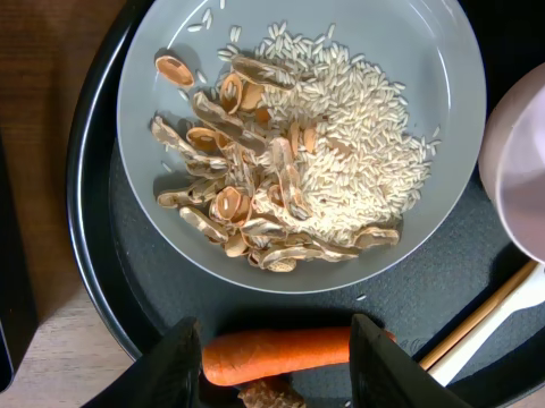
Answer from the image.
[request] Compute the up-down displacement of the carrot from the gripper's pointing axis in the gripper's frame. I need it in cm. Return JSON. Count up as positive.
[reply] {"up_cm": -12}
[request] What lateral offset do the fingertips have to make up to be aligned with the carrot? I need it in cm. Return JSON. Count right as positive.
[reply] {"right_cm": -2}
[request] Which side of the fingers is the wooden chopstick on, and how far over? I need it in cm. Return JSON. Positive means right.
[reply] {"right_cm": 16}
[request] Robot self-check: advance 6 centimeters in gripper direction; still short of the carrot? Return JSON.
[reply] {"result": true}
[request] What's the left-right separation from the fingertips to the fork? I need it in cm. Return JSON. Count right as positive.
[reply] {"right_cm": 17}
